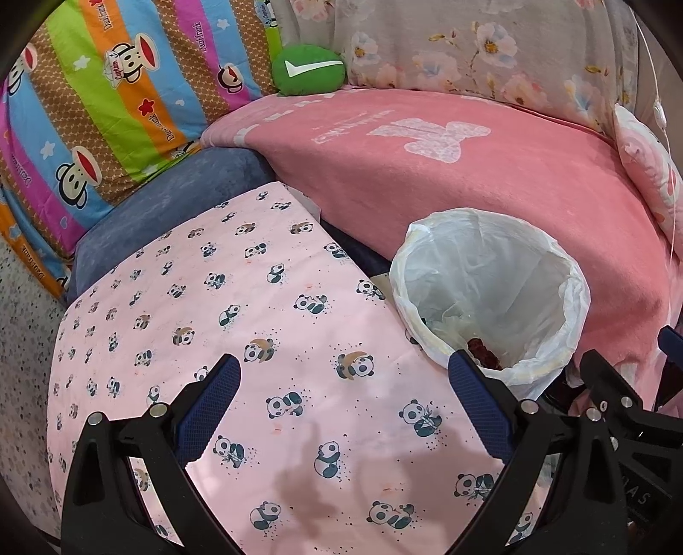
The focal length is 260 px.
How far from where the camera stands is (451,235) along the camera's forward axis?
1.158 ft

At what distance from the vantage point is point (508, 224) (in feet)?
1.04

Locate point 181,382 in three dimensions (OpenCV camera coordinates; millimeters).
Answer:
(-182, 119, 240)

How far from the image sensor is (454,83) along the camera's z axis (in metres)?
0.74

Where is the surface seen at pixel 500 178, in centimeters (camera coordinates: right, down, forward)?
(25.7, -16.0, 34.9)

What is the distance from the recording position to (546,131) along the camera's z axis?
48.2 cm

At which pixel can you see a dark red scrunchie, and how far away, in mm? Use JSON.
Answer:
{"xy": [483, 352], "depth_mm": 365}

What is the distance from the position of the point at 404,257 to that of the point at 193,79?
1069mm

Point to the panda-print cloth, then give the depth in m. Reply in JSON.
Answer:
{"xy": [239, 308], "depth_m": 0.300}

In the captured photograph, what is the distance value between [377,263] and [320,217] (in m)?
0.20

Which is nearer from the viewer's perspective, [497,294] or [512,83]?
[497,294]

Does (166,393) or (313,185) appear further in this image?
(313,185)

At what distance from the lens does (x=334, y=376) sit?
0.23 meters

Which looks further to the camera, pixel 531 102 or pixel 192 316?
pixel 531 102

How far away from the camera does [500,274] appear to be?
0.38 metres

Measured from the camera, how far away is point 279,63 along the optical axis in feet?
3.00

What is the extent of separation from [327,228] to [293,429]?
1.836 ft

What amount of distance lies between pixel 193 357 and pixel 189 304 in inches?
3.42

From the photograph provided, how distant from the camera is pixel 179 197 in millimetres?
627

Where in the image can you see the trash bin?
(572, 294)
